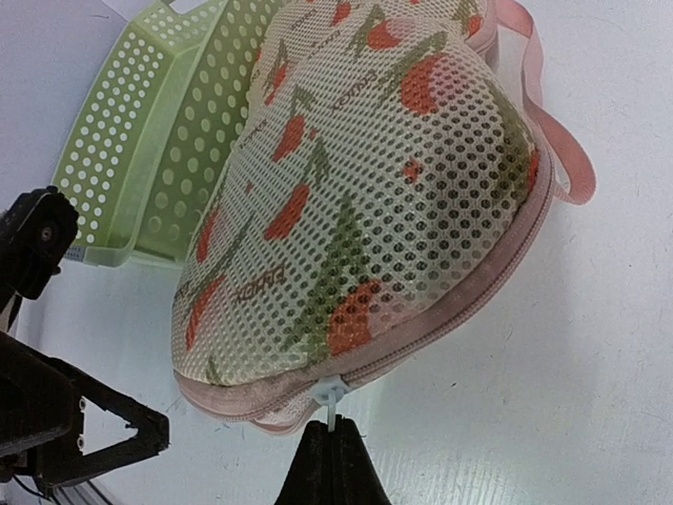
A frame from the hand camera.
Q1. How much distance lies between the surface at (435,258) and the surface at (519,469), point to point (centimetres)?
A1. 13.4 cm

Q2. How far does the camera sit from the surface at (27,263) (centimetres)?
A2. 13.5 cm

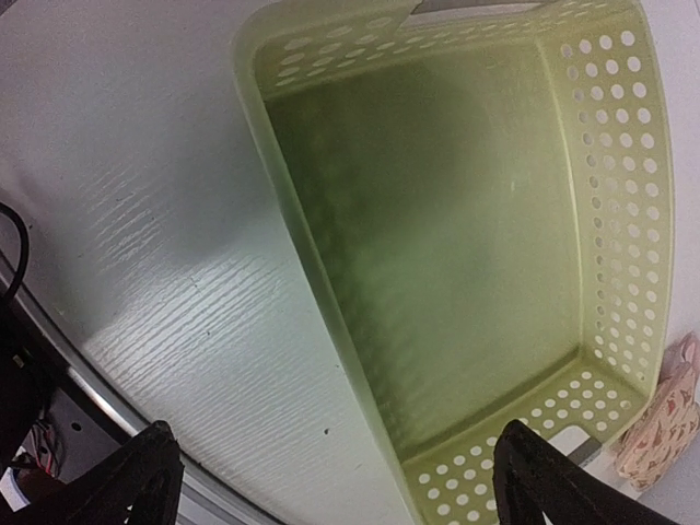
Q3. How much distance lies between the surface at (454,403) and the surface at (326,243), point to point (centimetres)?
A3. 15.5 cm

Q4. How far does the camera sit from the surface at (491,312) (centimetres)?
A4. 23.8 cm

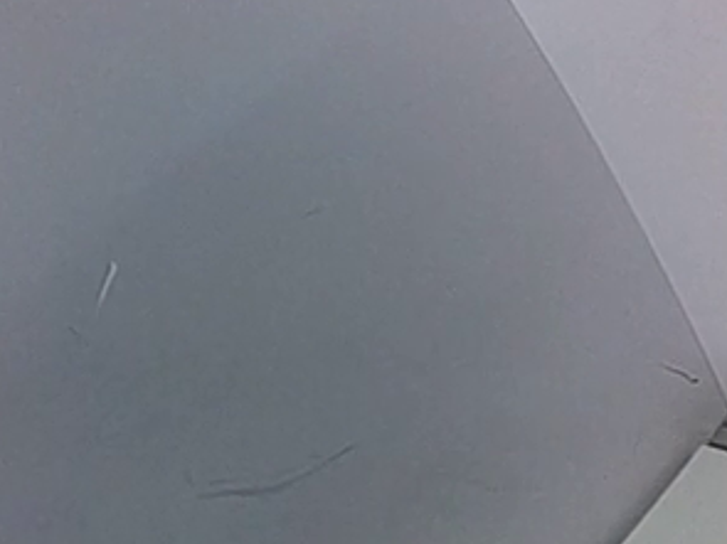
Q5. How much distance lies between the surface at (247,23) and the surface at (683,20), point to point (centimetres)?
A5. 29.2 cm

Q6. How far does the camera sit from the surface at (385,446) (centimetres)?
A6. 60.4 cm

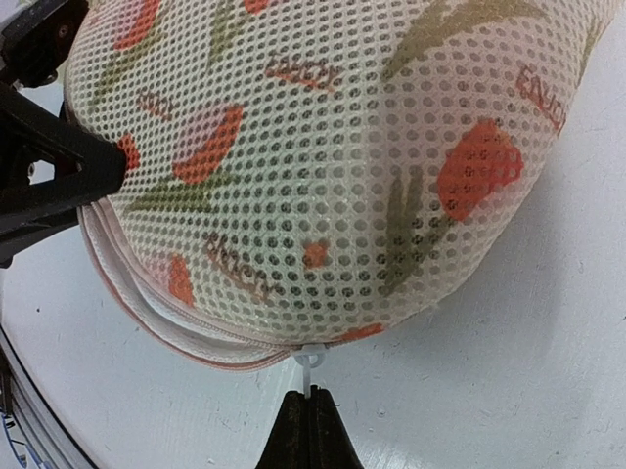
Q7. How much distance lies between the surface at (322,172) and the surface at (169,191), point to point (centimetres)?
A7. 4.2 cm

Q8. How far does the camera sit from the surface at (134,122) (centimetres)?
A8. 8.9 cm

